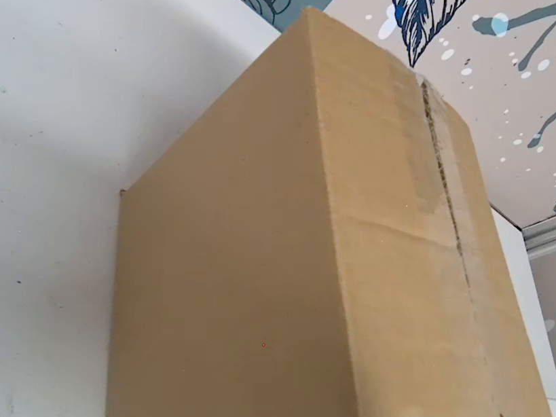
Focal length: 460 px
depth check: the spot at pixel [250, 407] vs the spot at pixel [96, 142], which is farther The spot at pixel [96, 142] is farther.
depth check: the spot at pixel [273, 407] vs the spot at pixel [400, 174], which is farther The spot at pixel [400, 174] is farther.
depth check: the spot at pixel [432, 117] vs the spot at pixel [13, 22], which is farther The spot at pixel [13, 22] is farther.
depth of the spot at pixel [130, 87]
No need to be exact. Somewhere near 325mm.
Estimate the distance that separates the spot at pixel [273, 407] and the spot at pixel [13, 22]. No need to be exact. It comes to 268mm.
